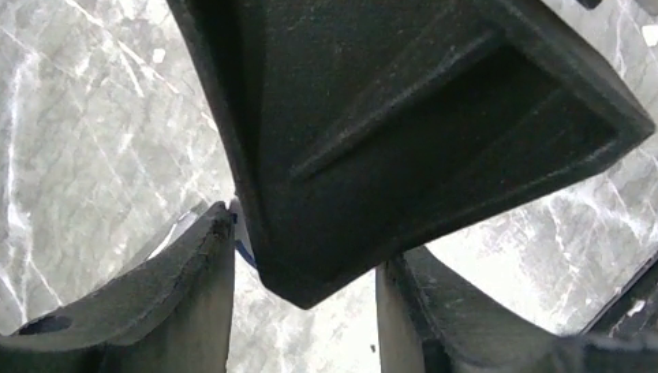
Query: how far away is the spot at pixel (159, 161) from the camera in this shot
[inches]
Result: 12.3
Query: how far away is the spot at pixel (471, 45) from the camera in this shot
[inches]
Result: 2.9
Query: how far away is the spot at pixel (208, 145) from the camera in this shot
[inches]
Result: 12.1
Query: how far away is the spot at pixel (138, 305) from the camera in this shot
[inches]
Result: 3.4
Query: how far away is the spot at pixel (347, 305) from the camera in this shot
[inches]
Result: 12.2
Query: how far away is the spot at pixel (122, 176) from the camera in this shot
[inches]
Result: 12.4
